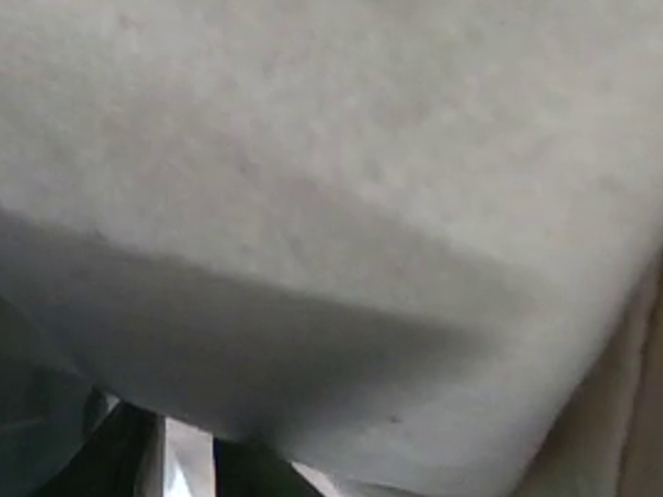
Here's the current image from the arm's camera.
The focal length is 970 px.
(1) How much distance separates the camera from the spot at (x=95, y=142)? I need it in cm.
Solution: Roughly 7.0 cm.
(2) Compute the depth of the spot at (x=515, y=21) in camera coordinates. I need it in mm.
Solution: Roughly 67 mm.
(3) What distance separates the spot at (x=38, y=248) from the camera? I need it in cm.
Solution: Roughly 8.0 cm.
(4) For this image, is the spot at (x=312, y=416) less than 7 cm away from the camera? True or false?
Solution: False.
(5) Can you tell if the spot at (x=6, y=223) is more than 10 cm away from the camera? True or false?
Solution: False.
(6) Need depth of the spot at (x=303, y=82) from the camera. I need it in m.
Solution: Roughly 0.069 m.
